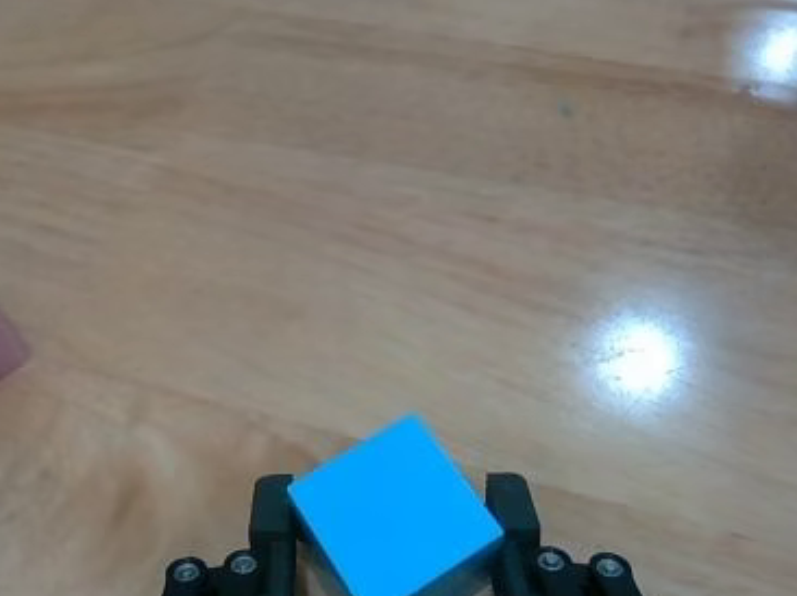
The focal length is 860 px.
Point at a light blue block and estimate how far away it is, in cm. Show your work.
Location: (403, 536)
Opposite edges: (327, 574), (474, 489)
Size in the image = sqrt((474 - 327)^2 + (574 - 489)^2) = 170 px
True size ≈ 3.2 cm
Distance from the camera = focal length * true size / size in the image = 860 * 3.2 / 170 = 16.2 cm
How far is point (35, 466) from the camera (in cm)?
20.3
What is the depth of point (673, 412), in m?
0.202
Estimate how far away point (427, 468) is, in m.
0.165
